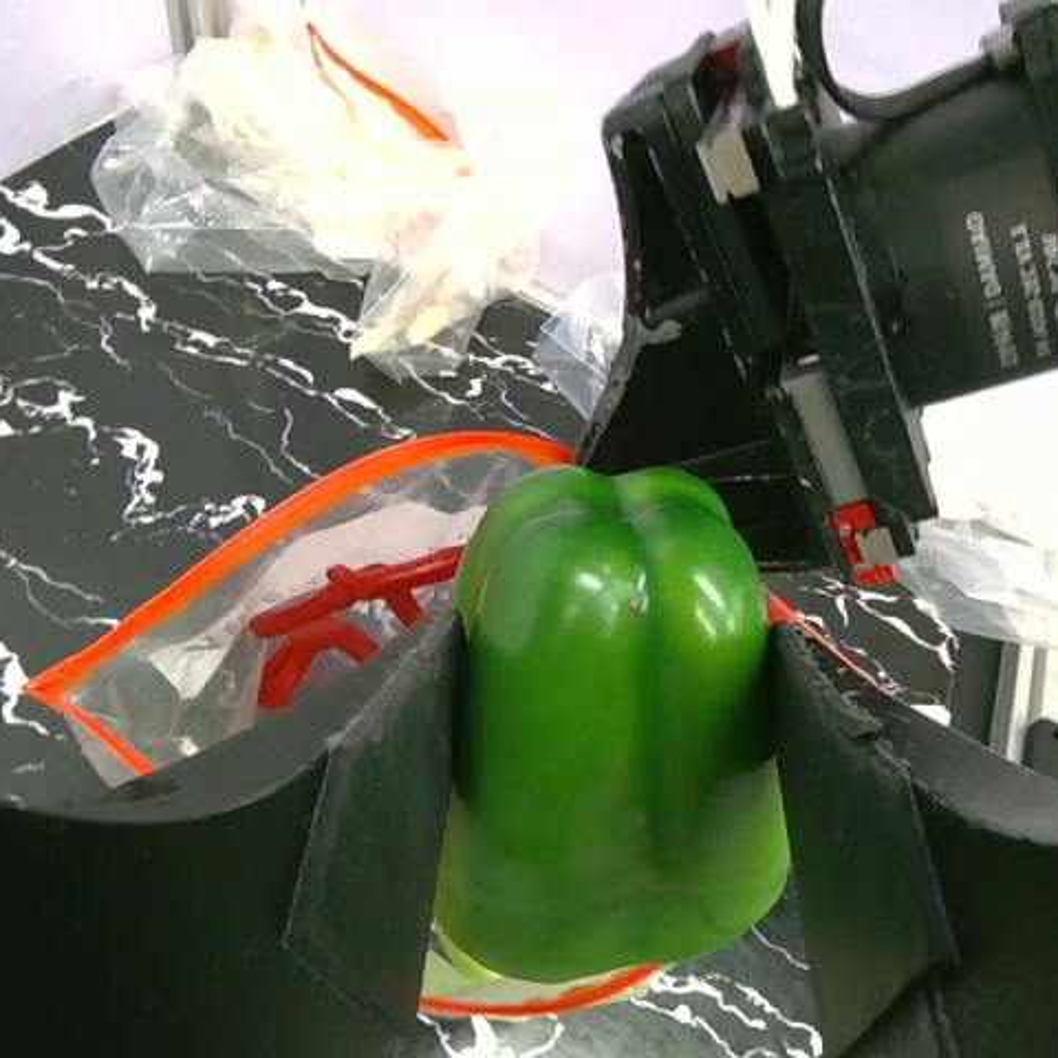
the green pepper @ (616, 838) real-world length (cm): 8
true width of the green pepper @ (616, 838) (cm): 5
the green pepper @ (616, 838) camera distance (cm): 13
